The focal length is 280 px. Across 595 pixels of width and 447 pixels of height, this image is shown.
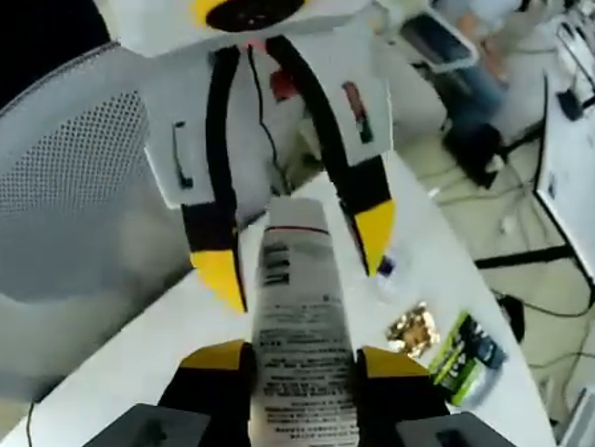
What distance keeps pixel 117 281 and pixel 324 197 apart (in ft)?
0.81

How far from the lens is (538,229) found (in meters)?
1.41

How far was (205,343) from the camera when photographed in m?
0.26

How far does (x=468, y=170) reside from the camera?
1.31 meters

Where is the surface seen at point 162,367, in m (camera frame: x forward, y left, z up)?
(0.240, 0.140, -0.148)

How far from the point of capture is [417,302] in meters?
0.31

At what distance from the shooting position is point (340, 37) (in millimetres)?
88

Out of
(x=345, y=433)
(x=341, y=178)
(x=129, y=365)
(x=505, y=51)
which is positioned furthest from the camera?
(x=505, y=51)

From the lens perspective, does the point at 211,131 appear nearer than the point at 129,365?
Yes

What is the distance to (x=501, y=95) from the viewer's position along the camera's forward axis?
2.963 ft

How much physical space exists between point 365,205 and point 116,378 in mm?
303

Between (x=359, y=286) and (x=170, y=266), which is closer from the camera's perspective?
(x=170, y=266)

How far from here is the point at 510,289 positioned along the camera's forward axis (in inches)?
50.65

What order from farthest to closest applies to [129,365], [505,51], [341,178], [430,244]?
[505,51], [430,244], [129,365], [341,178]

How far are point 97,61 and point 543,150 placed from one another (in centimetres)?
47.9

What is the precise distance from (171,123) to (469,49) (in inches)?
42.44

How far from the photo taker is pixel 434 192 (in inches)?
48.60

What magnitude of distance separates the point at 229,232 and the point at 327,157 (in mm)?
53

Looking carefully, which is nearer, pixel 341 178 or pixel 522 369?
pixel 341 178

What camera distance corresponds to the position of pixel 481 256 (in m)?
1.24

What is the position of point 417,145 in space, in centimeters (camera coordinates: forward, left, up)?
(126.3, -59.0, 38.2)

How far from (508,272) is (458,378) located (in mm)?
1419

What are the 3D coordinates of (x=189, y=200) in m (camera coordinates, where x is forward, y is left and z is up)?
(0.108, 0.044, 0.009)
